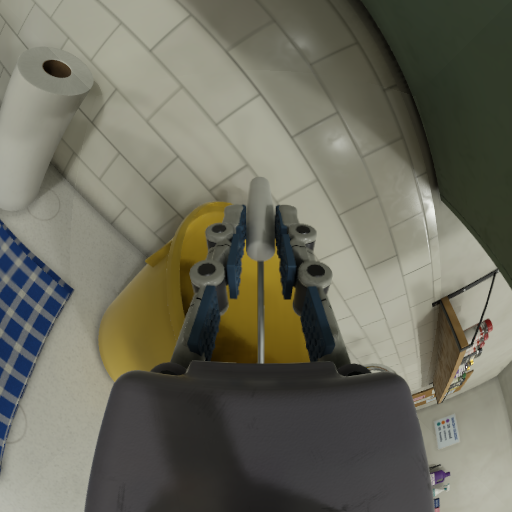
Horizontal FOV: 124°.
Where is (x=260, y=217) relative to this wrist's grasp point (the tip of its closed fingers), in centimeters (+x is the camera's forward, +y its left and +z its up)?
(1.4, 0.0, 1.3)

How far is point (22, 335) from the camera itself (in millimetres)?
195

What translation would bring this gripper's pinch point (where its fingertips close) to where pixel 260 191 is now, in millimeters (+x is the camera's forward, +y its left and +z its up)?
(36, -1, 36)

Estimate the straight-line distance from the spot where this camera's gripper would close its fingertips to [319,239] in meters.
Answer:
0.290

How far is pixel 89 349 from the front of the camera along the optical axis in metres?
0.283

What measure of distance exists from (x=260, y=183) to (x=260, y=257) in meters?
0.073

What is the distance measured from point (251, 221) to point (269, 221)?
0.039 ft

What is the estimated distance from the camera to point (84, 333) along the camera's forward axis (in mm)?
287

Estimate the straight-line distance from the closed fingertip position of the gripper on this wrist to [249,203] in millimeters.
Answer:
40

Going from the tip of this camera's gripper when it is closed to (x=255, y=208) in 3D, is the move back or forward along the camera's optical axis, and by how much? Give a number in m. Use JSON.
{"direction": "forward", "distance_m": 0.021}

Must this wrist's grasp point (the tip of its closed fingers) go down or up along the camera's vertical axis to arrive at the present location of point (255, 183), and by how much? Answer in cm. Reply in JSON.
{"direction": "up", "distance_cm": 4.6}

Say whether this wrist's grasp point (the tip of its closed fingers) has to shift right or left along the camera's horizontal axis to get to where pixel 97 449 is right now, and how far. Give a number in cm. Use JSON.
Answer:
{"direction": "left", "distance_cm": 3.7}

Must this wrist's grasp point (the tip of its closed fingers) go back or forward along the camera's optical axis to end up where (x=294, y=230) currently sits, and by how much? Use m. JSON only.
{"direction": "back", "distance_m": 0.018}

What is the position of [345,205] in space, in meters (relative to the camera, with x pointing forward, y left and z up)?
(0.358, -0.145, 0.082)

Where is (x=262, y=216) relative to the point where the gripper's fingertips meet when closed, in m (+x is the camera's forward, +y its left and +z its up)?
(0.015, -0.001, 0.013)

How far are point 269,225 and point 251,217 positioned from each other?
0.014 metres

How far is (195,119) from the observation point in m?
0.282

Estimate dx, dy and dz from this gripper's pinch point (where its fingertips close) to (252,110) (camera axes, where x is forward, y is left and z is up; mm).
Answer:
(132, 7, 179)

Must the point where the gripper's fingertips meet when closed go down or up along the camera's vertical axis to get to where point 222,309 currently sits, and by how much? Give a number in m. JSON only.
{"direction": "down", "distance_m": 0.037}

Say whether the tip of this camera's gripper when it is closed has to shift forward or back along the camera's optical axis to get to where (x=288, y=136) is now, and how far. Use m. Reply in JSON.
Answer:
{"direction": "forward", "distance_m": 0.154}
